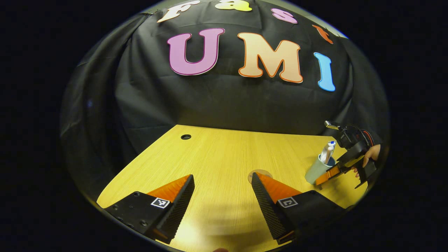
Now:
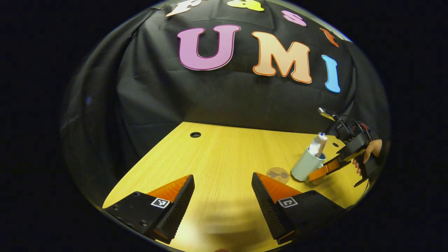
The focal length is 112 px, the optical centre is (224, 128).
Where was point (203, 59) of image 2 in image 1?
[191, 64]
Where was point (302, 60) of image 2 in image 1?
[292, 59]
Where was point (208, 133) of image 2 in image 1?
[198, 135]
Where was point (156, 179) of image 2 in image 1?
[147, 176]
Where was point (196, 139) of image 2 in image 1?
[187, 141]
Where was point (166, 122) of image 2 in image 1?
[160, 125]
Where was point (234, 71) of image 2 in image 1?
[221, 75]
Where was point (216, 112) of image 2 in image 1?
[206, 115]
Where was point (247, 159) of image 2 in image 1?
[232, 160]
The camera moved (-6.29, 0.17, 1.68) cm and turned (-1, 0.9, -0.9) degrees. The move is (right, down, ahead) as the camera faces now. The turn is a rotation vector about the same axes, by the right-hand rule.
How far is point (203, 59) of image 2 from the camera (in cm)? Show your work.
Match in image 1: (191, 64)
Lens distortion: too large to triangulate
Estimated depth ~ 41.0 cm
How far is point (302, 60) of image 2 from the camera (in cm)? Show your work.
Match in image 1: (292, 59)
Lens distortion: too large to triangulate
Estimated depth ~ 35.9 cm
